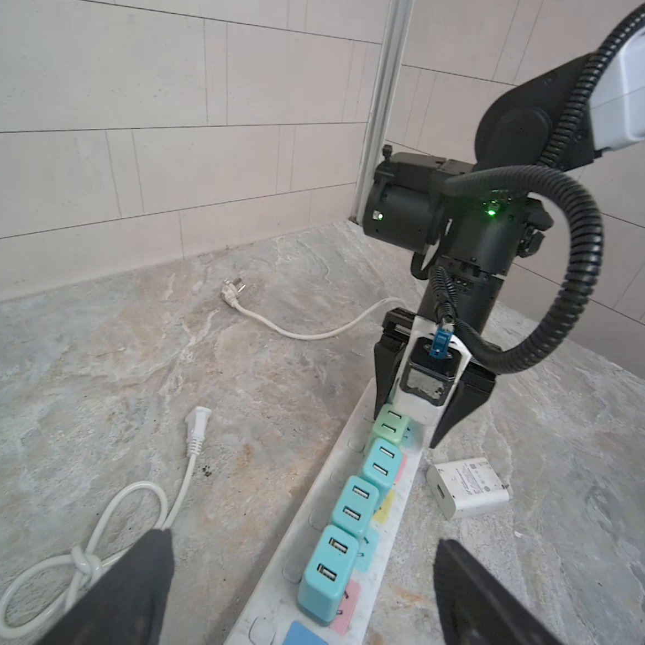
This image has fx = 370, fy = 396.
**Question:** Where does the power strip sit laterally compared with the fingertips, in metres?
**Answer:** 0.025 m left

**Question:** depth of the power strip
Use metres.
**Answer:** 0.267 m

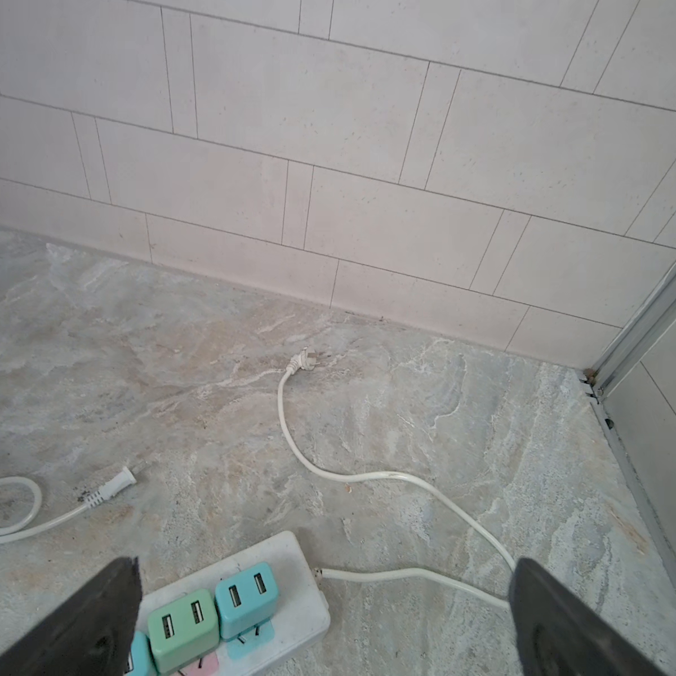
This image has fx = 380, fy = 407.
**Question:** Where does the white power strip sit laterally compared with the fingertips, in metres?
**Answer:** 0.017 m left

**Question:** depth of the white power strip
Use metres.
**Answer:** 0.299 m

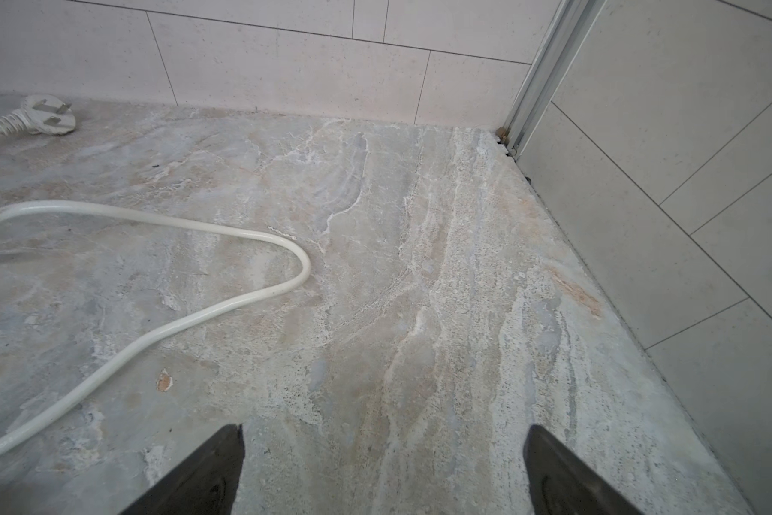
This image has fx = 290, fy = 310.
**Question:** Where does the white plug sit laterally compared with the fingertips, in metres?
**Answer:** 0.336 m left

**Question:** depth of the white plug
Use metres.
**Answer:** 0.288 m

